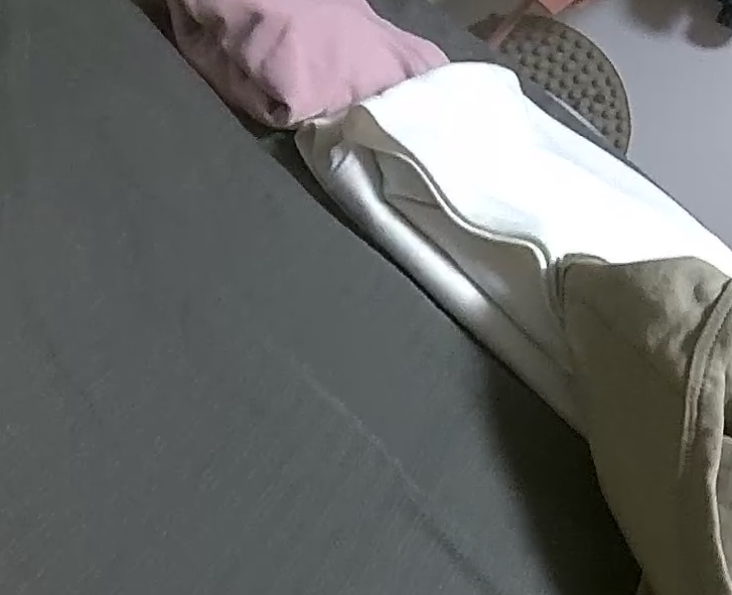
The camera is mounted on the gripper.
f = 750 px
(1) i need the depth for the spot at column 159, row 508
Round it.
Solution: 18 centimeters, roughly.
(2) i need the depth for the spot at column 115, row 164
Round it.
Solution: 27 centimeters, roughly.
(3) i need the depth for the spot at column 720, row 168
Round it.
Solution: 157 centimeters, roughly.
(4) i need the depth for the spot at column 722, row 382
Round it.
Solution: 23 centimeters, roughly.
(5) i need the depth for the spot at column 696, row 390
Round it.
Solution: 23 centimeters, roughly.
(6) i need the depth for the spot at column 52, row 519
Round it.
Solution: 17 centimeters, roughly.
